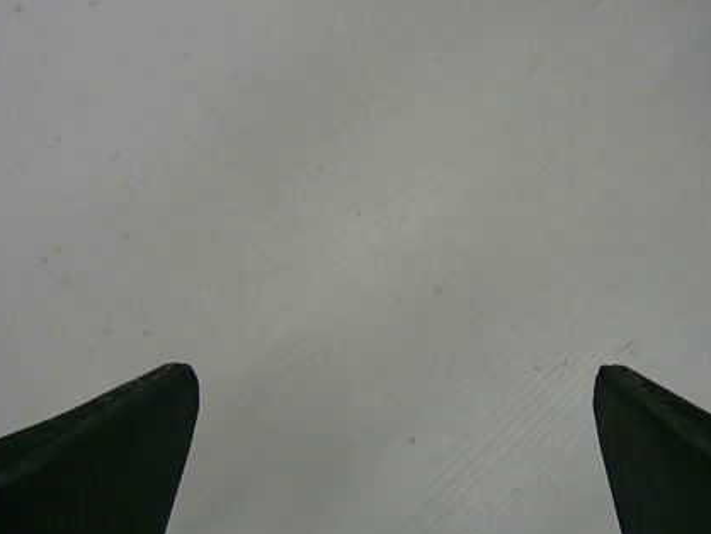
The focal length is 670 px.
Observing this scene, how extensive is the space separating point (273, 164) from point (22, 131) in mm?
120

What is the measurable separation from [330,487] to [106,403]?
0.709ft

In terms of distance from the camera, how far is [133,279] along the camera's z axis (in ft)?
1.08

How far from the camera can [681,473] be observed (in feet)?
0.31

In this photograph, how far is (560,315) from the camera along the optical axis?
348 mm

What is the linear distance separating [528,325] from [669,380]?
0.282 ft

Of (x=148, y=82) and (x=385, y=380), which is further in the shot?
(x=148, y=82)

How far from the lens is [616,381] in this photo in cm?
13.0

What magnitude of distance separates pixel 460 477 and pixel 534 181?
0.17 meters

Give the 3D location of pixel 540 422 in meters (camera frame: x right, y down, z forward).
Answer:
(0.096, 0.081, 0.334)

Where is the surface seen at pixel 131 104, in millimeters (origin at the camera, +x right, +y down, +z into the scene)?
(-111, -81, 351)

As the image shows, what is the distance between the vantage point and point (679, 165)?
378 mm

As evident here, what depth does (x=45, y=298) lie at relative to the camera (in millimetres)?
324

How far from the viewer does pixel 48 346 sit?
31.9 cm

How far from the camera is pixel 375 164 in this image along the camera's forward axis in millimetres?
357

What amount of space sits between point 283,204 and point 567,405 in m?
0.18

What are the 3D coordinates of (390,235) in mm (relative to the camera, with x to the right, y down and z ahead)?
(19, -16, 349)

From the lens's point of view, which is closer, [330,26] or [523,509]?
[523,509]

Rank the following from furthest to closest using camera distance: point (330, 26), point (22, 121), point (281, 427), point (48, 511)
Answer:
point (330, 26), point (22, 121), point (281, 427), point (48, 511)

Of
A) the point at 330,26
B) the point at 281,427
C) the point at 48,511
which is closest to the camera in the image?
the point at 48,511

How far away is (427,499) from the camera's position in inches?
12.57

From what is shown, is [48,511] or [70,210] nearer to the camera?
[48,511]

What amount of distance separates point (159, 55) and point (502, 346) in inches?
9.16
